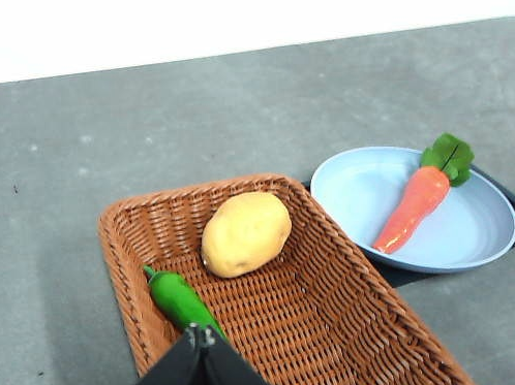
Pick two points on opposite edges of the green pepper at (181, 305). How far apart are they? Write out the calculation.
Actual size: about 2.9 cm
Edges: (168, 317), (196, 292)
Size in pixels = sqrt((196 - 168)^2 + (317 - 292)^2) = 38 px
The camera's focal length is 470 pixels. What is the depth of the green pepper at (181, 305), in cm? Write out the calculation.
Distance from the camera = focal length * actual size / size in pixels = 470 * 2.9 / 38 = 35.9 cm
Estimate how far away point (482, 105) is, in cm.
69.3
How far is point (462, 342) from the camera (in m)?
0.39
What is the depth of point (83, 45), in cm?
71.8
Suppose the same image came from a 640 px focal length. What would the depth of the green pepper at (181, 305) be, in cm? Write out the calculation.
Distance from the camera = focal length * actual size / size in pixels = 640 * 2.9 / 38 = 48.8 cm
